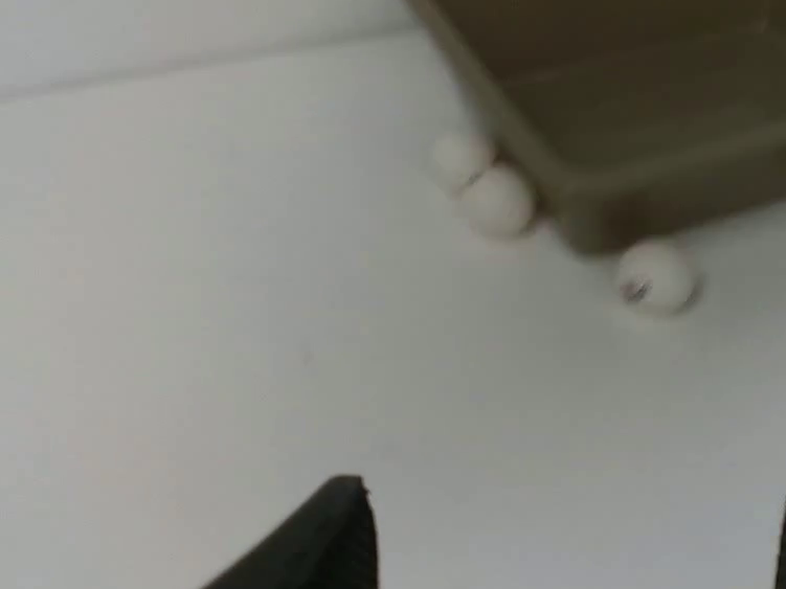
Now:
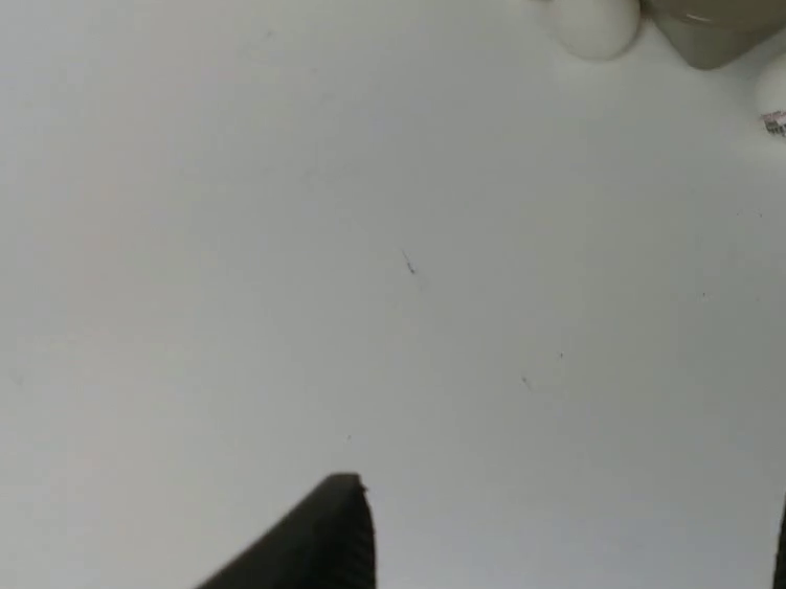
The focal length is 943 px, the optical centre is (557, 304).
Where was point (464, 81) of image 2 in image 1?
[384, 240]
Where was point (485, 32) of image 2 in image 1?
[410, 209]
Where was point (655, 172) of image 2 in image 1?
[529, 326]
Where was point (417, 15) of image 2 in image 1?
[358, 190]
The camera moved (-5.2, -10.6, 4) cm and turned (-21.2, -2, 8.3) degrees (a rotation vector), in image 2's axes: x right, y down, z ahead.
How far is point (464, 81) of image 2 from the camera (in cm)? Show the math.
Match in image 1: (384, 240)
Lens distortion: small
Without the rotation = (384, 240) rotated by (21.2, 2, -8.3) degrees = (368, -107)
Parallax in y = -107 - 81 = -188 px
Pixels from centre = -107 - 304 = -411 px
Depth = (focal length * move down - pixels from centre * move ahead) / parallax = (943 * (-10.6) - (-411) * 4) / (-188) = (-9995.8 - (-1644)) / (-188) = -8351.8 / (-188) = 44.4 cm
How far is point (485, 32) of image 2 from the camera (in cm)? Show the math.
Match in image 1: (410, 209)
Lens distortion: small
Without the rotation = (410, 209) rotated by (21.2, 2, -8.3) degrees = (389, -149)
Parallax in y = -149 - 32 = -181 px
Pixels from centre = -149 - 304 = -453 px
Depth = (focal length * move down - pixels from centre * move ahead) / parallax = (943 * (-10.6) - (-453) * 4) / (-181) = (-9995.8 - (-1812)) / (-181) = -8183.8 / (-181) = 45.2 cm
